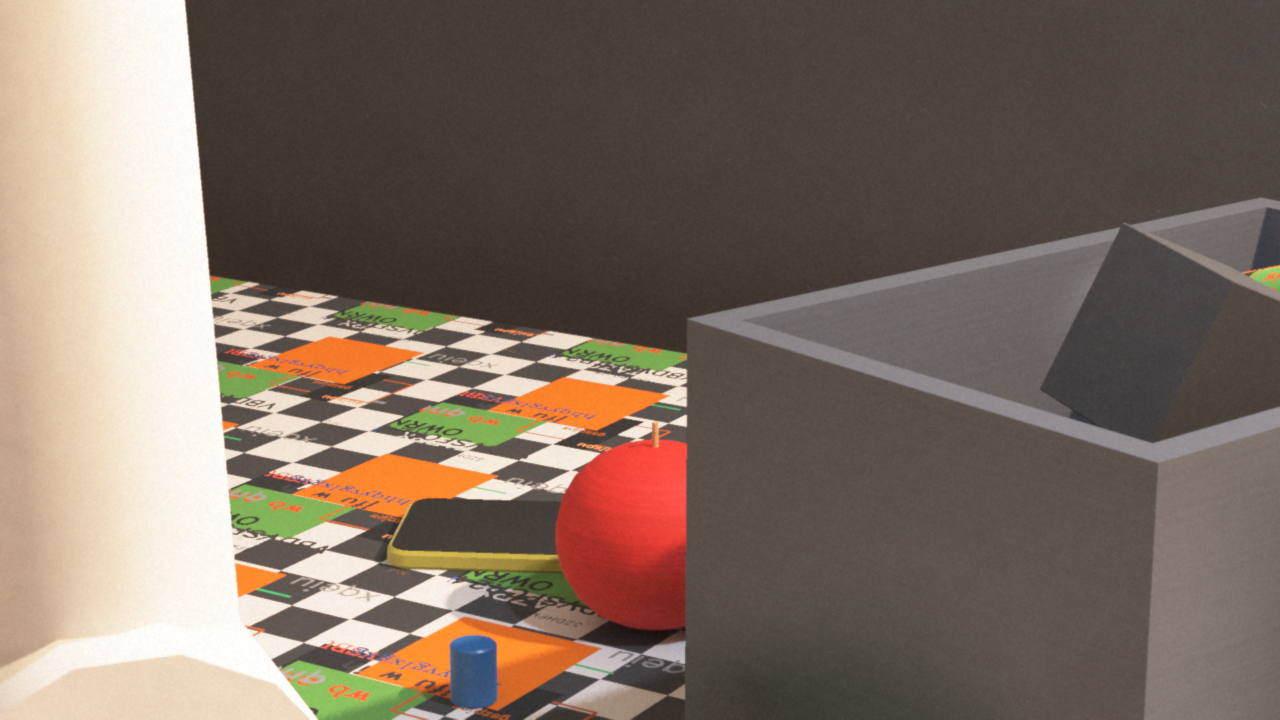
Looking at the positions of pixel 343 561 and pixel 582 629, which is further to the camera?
pixel 343 561

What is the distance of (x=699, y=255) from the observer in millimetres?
1551

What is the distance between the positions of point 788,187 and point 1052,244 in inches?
20.96

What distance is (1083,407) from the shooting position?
89.6cm

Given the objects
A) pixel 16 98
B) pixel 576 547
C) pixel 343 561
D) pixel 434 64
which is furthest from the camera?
pixel 434 64

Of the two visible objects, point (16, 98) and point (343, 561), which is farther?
point (343, 561)

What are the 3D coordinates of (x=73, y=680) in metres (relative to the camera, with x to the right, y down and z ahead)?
(-0.113, 0.064, 0.534)

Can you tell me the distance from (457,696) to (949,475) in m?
0.272

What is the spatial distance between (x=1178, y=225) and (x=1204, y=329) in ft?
0.512

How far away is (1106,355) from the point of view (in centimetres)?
89.4

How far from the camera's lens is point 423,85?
5.339 feet

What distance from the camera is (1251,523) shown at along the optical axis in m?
0.764

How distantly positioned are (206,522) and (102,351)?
5.0 centimetres

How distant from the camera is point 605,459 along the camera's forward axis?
1.061 m

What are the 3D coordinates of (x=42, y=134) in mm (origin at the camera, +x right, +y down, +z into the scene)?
(-117, -44, 520)

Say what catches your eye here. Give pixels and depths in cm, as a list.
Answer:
- block (1168, 343): 87.5 cm

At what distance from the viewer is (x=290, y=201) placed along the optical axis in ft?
5.591

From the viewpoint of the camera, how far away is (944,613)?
2.649 feet
